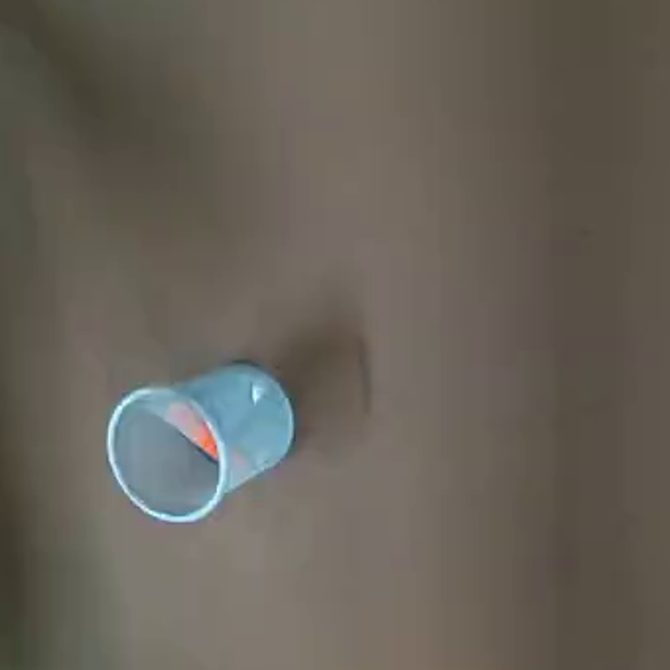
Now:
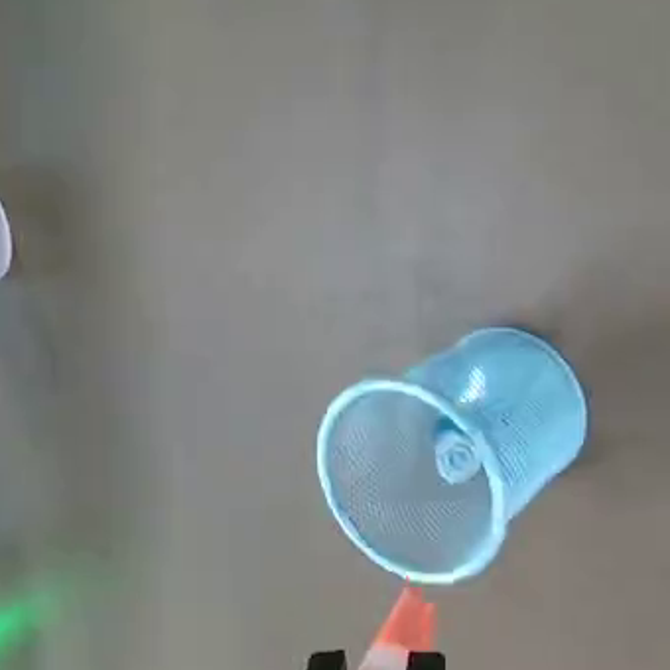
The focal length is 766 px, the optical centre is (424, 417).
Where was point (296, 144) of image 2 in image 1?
[70, 297]
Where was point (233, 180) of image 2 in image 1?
[32, 332]
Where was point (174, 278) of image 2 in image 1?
[1, 415]
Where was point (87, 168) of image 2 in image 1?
out of view
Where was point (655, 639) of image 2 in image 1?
[379, 556]
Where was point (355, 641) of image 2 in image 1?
[195, 658]
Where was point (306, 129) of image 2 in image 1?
[74, 285]
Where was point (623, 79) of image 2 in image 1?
[247, 212]
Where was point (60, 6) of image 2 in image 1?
out of view
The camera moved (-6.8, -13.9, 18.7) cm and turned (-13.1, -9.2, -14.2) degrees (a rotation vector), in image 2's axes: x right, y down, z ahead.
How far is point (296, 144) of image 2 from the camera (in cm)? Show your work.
Match in image 1: (70, 297)
Lens distortion: small
Corrected for the turn = (70, 297) rotated by (13.1, 9.2, 14.2) degrees = (251, 49)
Parallax in y = 49 - 144 = -95 px
Pixels from centre = 49 - 417 = -368 px
Depth = (focal length × move down - pixels from centre × move ahead) / parallax = (766 × (-13.9) - (-368) × 18.7) / (-95) = (-10647.4 - (-6881.6)) / (-95) = -3765.8 / (-95) = 39.6 cm
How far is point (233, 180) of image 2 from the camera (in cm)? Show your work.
Match in image 1: (32, 332)
Lens distortion: small
Corrected for the turn = (32, 332) rotated by (13.1, 9.2, 14.2) degrees = (210, 79)
Parallax in y = 79 - 180 = -101 px
Pixels from centre = 79 - 417 = -338 px
Depth = (focal length × move down - pixels from centre × move ahead) / parallax = (766 × (-13.9) - (-338) × 18.7) / (-101) = (-10647.4 - (-6320.6)) / (-101) = -4326.8 / (-101) = 42.8 cm
